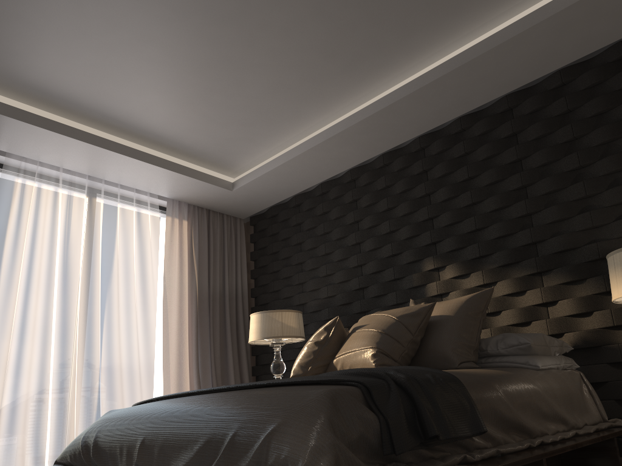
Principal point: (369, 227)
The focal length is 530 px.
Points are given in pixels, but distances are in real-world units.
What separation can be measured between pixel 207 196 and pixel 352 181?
1472 millimetres

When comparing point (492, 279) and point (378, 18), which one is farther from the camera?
point (492, 279)

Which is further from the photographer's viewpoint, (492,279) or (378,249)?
(378,249)

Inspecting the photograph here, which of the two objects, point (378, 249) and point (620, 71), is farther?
point (378, 249)

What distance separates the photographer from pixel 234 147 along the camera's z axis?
4.67 m

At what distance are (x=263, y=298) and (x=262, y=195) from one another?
3.43 feet

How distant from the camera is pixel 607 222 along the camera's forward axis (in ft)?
10.4

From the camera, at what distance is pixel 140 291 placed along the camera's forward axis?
4.78 m

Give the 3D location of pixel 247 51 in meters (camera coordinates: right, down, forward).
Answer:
(-0.78, -1.13, 3.41)

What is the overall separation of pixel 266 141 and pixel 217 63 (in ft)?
3.81

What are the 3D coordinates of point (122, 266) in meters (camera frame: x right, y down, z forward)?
(-2.17, 0.34, 4.68)

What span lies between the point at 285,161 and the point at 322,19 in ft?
5.41

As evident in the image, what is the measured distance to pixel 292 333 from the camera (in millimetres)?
4264

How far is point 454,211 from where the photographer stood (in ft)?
13.0

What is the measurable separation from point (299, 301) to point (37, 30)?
117 inches

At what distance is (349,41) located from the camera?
3.40 metres

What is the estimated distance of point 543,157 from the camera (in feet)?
11.5

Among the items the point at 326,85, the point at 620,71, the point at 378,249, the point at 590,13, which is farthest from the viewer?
the point at 378,249

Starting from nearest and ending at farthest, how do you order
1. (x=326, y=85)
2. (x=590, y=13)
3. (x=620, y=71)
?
1. (x=590, y=13)
2. (x=620, y=71)
3. (x=326, y=85)

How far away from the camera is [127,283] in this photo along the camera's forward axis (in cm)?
466

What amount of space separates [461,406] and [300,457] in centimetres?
79

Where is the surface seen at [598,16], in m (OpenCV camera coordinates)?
(1.31, -1.22, 3.06)

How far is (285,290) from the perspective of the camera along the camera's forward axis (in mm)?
5209
